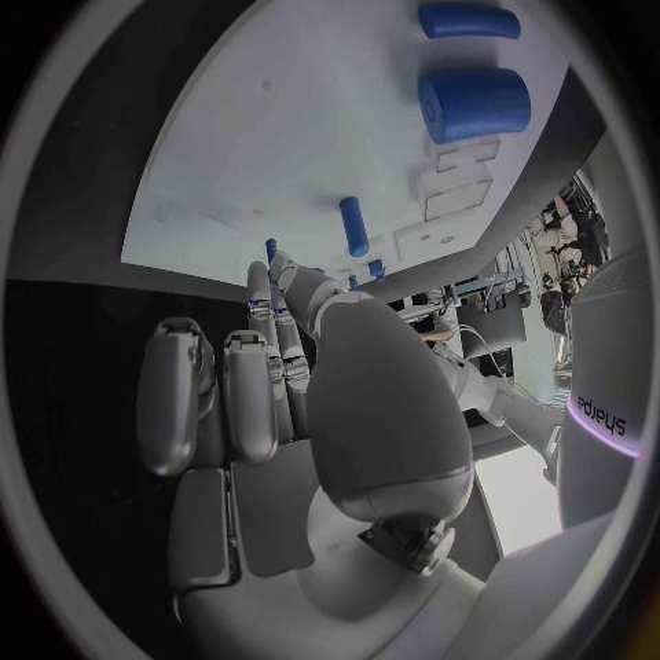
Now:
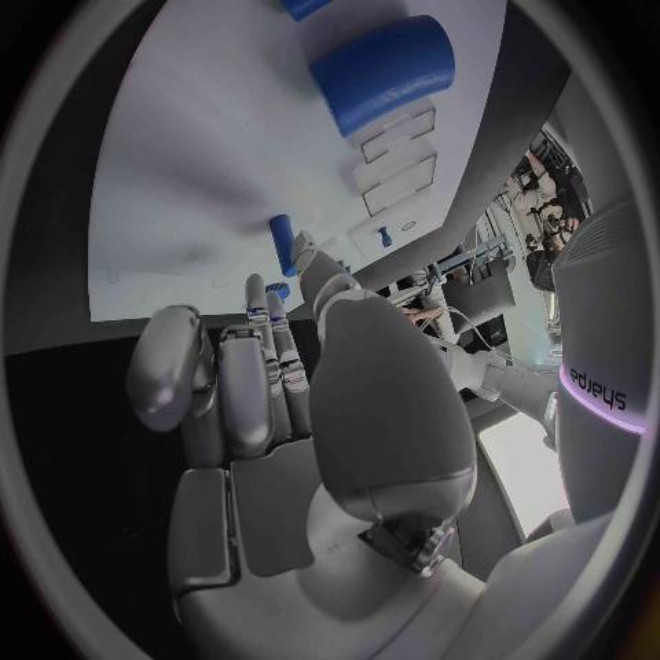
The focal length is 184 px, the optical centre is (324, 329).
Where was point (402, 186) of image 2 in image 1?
[457, 201]
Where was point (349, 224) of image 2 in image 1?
[400, 226]
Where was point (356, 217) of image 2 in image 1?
[408, 220]
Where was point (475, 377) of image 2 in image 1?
[484, 399]
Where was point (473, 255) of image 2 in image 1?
[491, 283]
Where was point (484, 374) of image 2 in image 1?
[494, 399]
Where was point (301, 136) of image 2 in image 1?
[392, 132]
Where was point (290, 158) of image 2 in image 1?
[376, 148]
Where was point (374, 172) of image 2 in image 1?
[440, 182]
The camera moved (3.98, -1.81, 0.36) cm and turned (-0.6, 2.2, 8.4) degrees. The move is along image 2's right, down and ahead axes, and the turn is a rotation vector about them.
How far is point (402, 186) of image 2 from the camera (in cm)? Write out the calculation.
In image 1: (457, 201)
Lens distortion: too large to triangulate
Depth by eye ≈ 13.4 cm
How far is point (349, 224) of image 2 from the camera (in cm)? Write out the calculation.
In image 1: (400, 226)
Lens distortion: too large to triangulate
Depth by eye ≈ 20.2 cm
